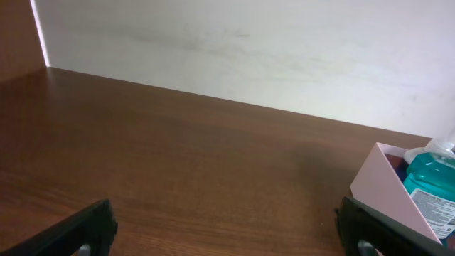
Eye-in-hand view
Q1. Estimate how far from the lens the teal bottle is. Use a full sentence.
A1. The teal bottle has a depth from the camera of 24.7 centimeters.

Q2. The teal bottle sideways from the fingers: how far? Use a full sentence.
A2. To line the gripper up with the teal bottle, it needs to move 21.8 centimeters to the right.

